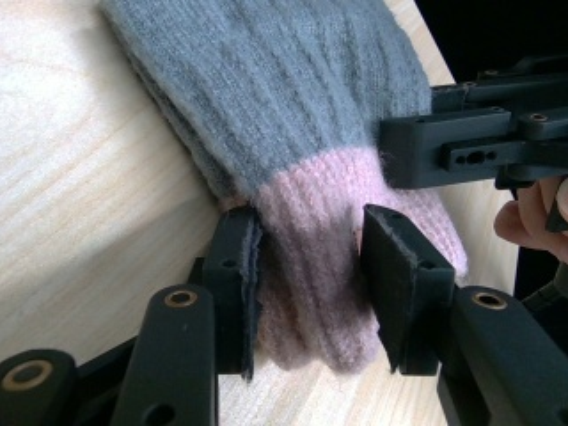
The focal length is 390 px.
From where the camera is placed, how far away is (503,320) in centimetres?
6.2

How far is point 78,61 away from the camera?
9.7 centimetres

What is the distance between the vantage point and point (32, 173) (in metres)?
0.08

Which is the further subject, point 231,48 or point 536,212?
point 536,212

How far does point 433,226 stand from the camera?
12.9 centimetres

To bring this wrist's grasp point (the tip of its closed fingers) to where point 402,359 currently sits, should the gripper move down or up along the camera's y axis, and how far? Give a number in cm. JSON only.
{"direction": "down", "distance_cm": 2.2}

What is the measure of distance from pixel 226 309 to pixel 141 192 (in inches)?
1.75

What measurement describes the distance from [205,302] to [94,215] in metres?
0.04

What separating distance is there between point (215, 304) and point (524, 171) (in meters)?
0.10

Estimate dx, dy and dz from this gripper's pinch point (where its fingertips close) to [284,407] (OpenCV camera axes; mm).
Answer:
(-7, 50, 0)

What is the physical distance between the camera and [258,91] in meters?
0.10

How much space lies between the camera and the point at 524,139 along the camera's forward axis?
0.391 ft

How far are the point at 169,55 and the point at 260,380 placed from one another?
84 millimetres

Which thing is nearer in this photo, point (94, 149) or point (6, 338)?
point (6, 338)

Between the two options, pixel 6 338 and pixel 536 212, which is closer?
pixel 6 338

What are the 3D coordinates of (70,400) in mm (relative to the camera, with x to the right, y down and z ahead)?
(-30, 26, 52)

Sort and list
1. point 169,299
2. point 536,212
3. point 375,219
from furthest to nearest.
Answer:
point 536,212
point 375,219
point 169,299

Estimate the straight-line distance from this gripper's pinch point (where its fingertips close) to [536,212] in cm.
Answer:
12.4

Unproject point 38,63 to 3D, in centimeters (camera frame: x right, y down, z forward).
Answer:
(-5.8, -3.6, 9.0)

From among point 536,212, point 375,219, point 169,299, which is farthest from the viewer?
point 536,212

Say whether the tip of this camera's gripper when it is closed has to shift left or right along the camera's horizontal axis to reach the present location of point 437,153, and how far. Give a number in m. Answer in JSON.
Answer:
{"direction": "right", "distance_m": 0.036}

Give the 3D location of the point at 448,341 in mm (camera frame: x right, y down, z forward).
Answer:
(30, 24, 71)

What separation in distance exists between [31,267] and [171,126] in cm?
4.6

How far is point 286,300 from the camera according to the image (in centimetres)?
9.4

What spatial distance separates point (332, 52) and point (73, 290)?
97 millimetres

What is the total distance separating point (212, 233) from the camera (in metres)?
0.11

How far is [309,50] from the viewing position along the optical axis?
0.362 ft
